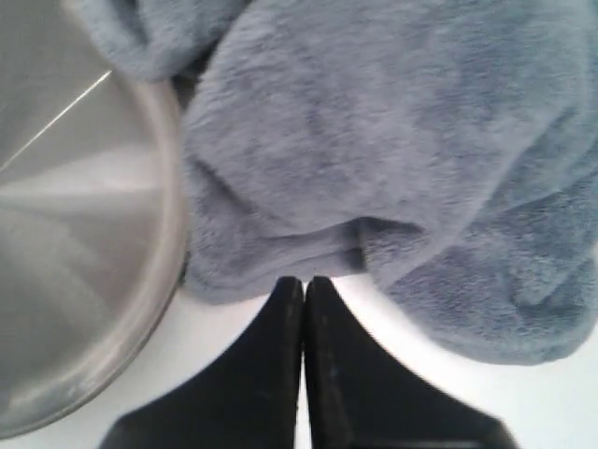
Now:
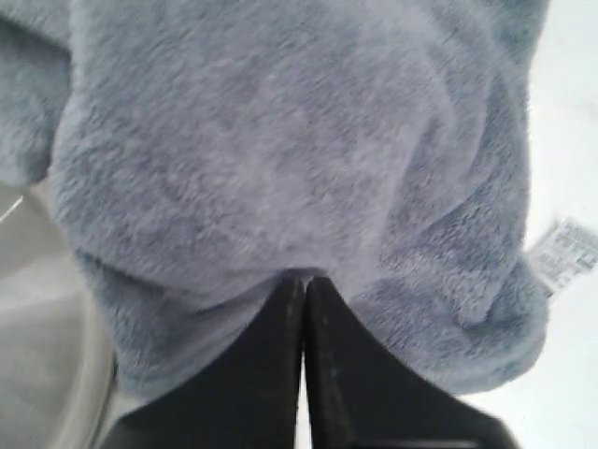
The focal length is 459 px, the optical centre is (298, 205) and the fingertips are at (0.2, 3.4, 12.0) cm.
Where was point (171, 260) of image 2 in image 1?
[283, 187]
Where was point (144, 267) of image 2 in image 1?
[255, 188]
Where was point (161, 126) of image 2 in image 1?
[332, 58]
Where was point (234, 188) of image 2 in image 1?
[373, 134]
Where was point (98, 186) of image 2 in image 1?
[251, 103]
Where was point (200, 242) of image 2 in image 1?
[319, 178]
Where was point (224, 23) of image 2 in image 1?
out of view
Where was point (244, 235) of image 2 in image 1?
[365, 180]
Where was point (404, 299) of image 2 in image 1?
[470, 269]
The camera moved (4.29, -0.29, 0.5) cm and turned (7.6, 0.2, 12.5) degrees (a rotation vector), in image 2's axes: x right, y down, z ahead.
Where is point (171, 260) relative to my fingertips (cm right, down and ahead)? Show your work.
Same point in image 1: (283, 187)
Lens distortion: small
Without the rotation = (283, 187) rotated by (-7.6, -0.2, -12.5) degrees = (284, 251)
Shift in x = 284 − 171 = 113 px
Pixels from centre = 284 − 298 = -14 px
Depth = (focal length × move right − pixels from centre × move ahead) ÷ shift = (459 × 4.29 − (-14) × 0.5) ÷ 113 = (1969.11 − (-7)) ÷ 113 = 1976.11 ÷ 113 = 17.5 cm
Right of the camera = (x − centre x) × depth ÷ focal length = (171 − 298) × 17.5 ÷ 459 = -4.8 cm
Down from the camera = (y − centre y) × depth ÷ focal length = (260 − 205) × 17.5 ÷ 459 = 2.1 cm
Offset = (right, down, depth) − fingertips = (-4.8, 2.1, 17.5) − (0.2, 3.4, 12.0) = (-5.0, -1.3, 5.5) cm
Between the fingers? no
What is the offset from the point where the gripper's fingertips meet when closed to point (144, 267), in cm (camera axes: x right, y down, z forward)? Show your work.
Same point in image 1: (255, 188)
Lens distortion: small
Without the rotation = (255, 188) rotated by (-7.6, -0.2, -12.5) degrees = (257, 259)
Shift in x = 257 − 144 = 113 px
Pixels from centre = 257 − 298 = -41 px
Depth = (focal length × move right − pixels from centre × move ahead) ÷ shift = (459 × 4.29 − (-41) × 0.5) ÷ 113 = (1969.11 − (-20.5)) ÷ 113 = 1989.61 ÷ 113 = 17.6 cm
Right of the camera = (x − centre x) × depth ÷ focal length = (144 − 298) × 17.6 ÷ 459 = -5.9 cm
Down from the camera = (y − centre y) × depth ÷ focal length = (267 − 205) × 17.6 ÷ 459 = 2.4 cm
Offset = (right, down, depth) − fingertips = (-5.9, 2.4, 17.6) − (0.2, 3.4, 12.0) = (-6.1, -1.0, 5.6) cm
Between the fingers? no
